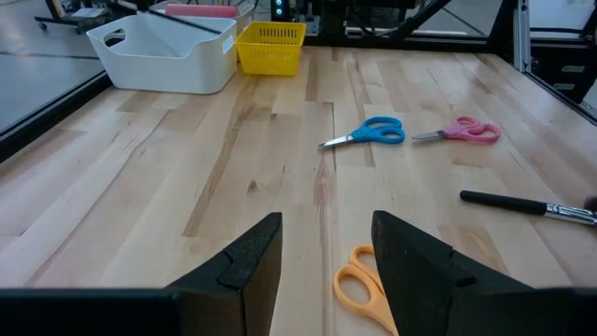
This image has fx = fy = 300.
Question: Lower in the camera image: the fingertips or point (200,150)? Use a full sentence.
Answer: The fingertips are lower in the camera image.

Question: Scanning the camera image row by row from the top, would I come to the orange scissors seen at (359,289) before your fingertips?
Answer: No.

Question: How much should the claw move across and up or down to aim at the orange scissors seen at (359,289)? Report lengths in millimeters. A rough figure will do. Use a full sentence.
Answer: The planar move that aligns the end effector with the orange scissors seen at (359,289) is 32 mm right and 102 mm down.

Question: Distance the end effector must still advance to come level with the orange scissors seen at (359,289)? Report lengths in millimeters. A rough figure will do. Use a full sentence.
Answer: Ignoring sideways offset, the orange scissors seen at (359,289) are ahead of the fingertips along the approach axis by 82 mm.

